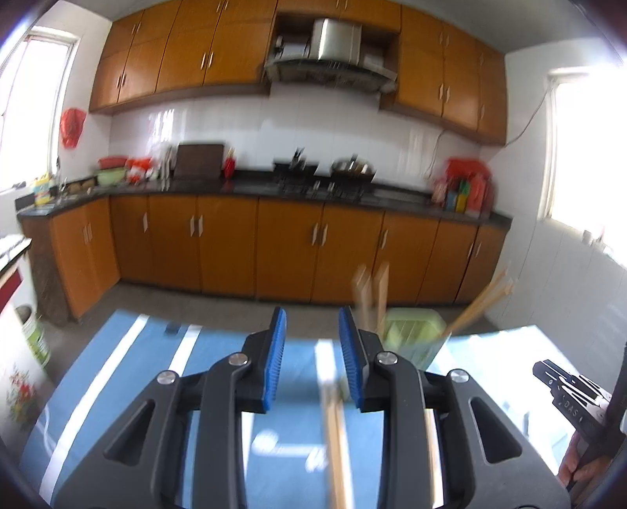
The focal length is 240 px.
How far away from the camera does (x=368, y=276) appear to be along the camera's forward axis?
1.589 meters

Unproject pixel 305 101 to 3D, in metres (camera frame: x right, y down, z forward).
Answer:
(-0.062, -1.223, 1.639)

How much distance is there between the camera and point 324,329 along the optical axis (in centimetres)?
146.6

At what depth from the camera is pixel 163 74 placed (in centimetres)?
112.0

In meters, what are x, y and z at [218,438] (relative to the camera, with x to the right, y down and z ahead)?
(-0.023, 0.045, 0.044)

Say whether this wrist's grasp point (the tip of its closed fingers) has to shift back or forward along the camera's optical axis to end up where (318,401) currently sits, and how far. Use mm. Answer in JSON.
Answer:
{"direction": "forward", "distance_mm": 206}

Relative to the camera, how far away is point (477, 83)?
4.043 feet

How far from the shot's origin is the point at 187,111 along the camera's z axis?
62.33 inches

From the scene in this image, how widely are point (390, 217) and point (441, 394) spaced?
147.3cm

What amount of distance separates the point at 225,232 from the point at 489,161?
2352 mm

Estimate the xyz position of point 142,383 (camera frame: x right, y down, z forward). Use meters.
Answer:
(-0.286, 0.217, 0.286)

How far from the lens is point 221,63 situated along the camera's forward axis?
1.154m

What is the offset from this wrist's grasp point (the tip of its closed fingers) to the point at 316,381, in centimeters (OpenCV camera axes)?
(0.6, 18.4, 24.5)

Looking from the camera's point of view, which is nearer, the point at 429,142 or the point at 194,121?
the point at 194,121

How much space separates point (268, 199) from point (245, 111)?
92.8cm

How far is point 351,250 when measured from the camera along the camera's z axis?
150.8 centimetres

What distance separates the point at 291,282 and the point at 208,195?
768 millimetres

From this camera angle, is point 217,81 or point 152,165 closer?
point 217,81

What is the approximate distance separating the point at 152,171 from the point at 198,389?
7.235 feet

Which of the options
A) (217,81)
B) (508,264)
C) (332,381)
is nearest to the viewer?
(332,381)

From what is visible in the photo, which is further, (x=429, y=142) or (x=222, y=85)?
(x=429, y=142)

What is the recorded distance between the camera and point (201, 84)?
1.206 meters

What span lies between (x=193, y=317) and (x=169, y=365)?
1177 millimetres

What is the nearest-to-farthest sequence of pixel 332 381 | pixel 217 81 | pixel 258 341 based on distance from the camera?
pixel 258 341 < pixel 332 381 < pixel 217 81

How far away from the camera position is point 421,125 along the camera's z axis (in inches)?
68.34

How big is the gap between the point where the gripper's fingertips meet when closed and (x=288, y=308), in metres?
1.548

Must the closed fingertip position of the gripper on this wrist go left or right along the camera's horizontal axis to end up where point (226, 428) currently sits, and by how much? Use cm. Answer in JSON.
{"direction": "left", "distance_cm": 2.2}
